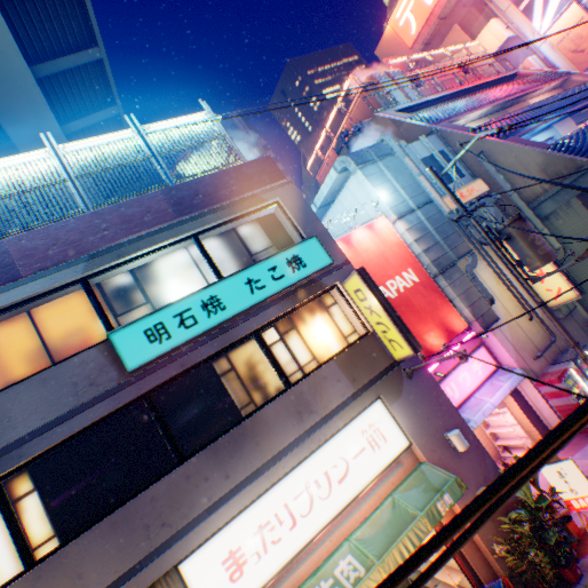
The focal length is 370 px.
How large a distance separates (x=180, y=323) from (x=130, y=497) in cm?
346

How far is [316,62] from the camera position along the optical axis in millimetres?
68349

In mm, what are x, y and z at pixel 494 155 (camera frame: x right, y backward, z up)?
(9392, -16848, 6532)

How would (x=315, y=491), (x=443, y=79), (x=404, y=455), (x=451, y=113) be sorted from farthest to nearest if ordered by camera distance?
1. (x=443, y=79)
2. (x=451, y=113)
3. (x=404, y=455)
4. (x=315, y=491)

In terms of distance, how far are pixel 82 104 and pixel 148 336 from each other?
17.7m

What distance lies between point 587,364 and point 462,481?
5.26 metres

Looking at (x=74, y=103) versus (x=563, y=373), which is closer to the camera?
(x=563, y=373)

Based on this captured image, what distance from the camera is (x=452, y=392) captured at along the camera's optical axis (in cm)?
1236

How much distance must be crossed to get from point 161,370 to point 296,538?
442 centimetres

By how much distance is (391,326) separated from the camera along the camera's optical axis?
9162 millimetres

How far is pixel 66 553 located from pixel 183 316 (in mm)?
4592

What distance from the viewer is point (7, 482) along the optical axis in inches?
276

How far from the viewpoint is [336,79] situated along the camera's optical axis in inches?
2638

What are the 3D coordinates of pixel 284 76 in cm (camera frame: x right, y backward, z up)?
(-193, -7131, 4332)

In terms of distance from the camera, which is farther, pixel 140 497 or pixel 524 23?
pixel 524 23

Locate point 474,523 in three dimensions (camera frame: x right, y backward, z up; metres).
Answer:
(0.82, -1.69, -1.04)

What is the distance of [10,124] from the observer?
16320 millimetres

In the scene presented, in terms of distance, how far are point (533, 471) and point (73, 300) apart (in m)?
9.26

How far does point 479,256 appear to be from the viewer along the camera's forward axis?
14633 mm

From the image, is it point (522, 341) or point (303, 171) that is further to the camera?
point (303, 171)

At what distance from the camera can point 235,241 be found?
10.3 meters

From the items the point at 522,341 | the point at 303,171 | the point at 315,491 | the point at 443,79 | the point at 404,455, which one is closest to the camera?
the point at 315,491

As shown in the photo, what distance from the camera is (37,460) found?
6.90m
